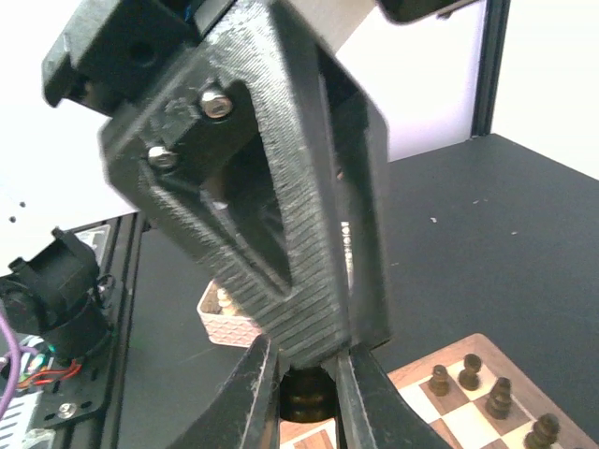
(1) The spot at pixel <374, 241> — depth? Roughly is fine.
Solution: 0.10 m
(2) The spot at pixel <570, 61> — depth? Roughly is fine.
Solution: 0.58 m
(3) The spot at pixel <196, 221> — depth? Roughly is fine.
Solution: 0.09 m
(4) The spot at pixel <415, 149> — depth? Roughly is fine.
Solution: 0.80 m
